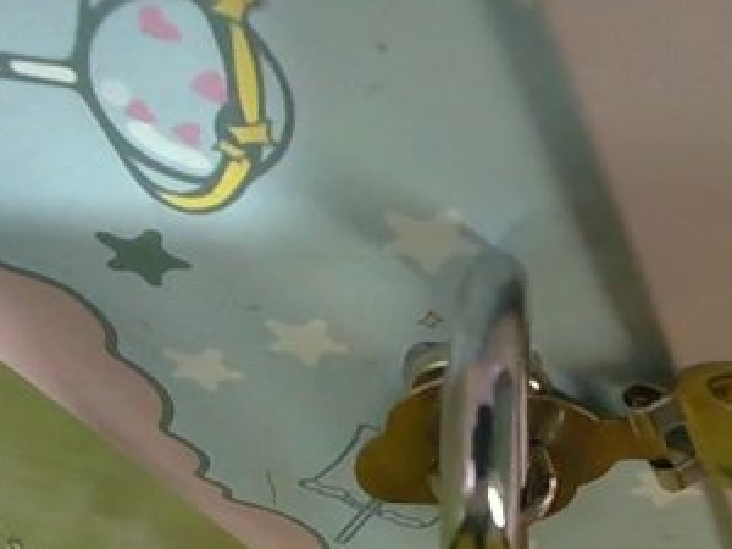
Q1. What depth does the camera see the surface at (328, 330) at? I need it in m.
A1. 0.08 m

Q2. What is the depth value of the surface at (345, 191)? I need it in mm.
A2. 70 mm

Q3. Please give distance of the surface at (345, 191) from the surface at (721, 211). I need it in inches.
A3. 1 in

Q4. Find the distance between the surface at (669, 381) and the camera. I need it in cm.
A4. 8 cm

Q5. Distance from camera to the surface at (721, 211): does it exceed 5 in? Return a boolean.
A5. false

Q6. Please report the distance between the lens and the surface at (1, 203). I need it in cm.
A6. 8 cm

